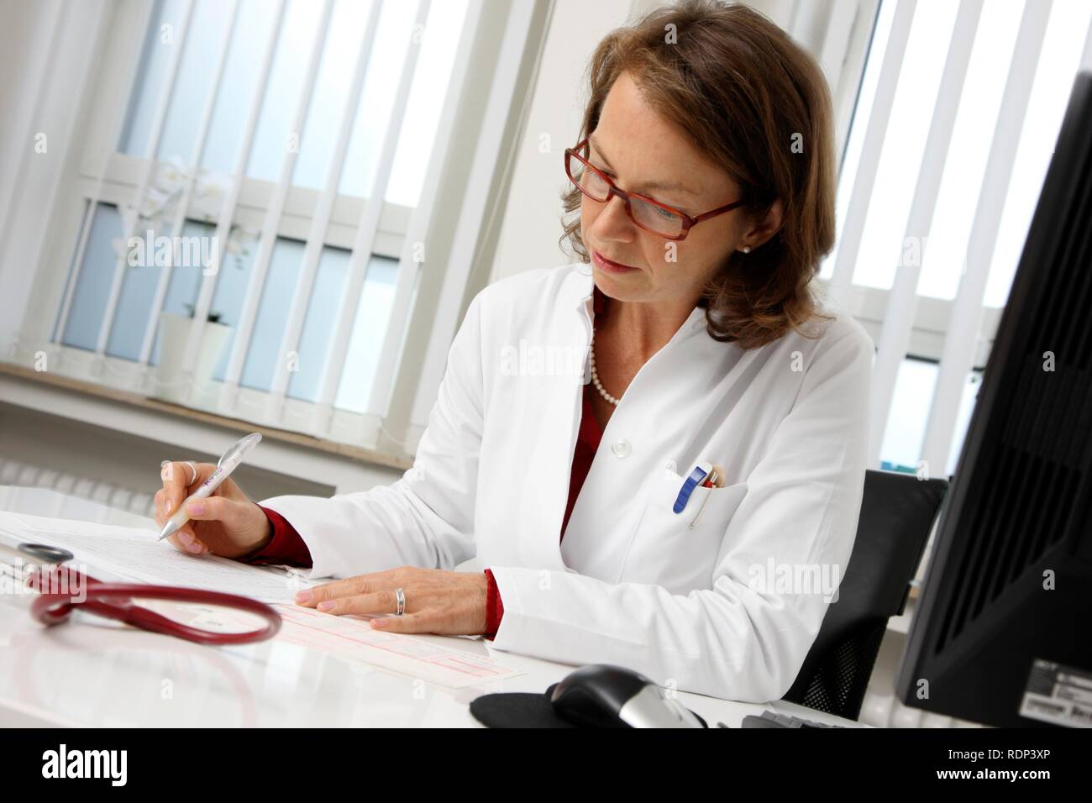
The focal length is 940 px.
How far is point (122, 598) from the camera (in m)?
0.687
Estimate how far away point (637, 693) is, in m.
0.621
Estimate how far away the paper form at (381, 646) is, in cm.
81.5
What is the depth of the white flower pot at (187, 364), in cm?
252.9
